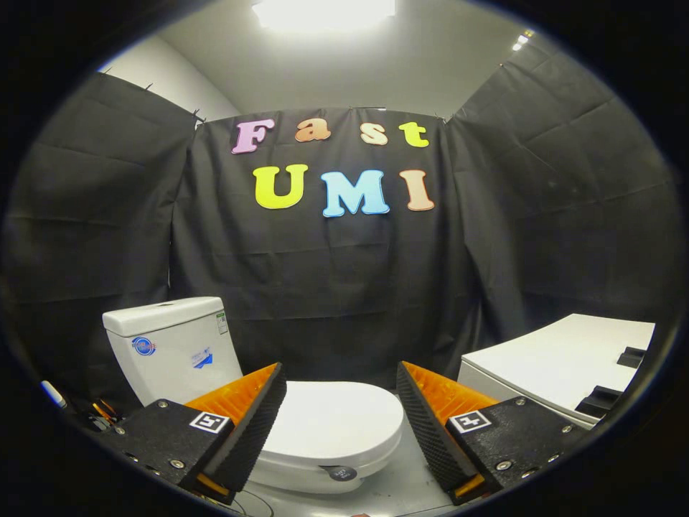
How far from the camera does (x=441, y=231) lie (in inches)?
47.83

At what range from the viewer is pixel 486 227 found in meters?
0.954

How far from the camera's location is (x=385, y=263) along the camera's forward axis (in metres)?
1.218

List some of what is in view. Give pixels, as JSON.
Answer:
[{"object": "white toilet", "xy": [288, 404]}, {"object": "bright ceiling light", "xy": [323, 11]}, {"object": "toilet lid", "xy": [334, 424]}, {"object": "white table", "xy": [556, 359]}]

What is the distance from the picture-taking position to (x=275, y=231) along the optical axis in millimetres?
1220

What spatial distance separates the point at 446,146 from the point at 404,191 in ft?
1.859

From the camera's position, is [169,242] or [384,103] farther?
[384,103]

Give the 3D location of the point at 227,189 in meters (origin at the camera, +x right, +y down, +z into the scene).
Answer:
(-0.712, -0.483, 1.214)

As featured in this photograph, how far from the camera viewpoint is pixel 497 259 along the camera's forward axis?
87.0 cm

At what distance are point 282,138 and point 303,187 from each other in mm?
516

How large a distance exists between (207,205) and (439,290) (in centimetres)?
146.0

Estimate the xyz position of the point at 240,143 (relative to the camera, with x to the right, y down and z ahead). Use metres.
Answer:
(-0.731, -0.925, 1.300)

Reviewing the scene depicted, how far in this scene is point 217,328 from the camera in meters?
0.575

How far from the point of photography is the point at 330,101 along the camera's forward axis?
2.263 meters

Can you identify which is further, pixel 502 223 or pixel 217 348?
pixel 502 223

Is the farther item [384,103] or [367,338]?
[384,103]

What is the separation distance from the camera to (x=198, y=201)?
3.802 ft

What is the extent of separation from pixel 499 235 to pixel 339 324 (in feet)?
3.095
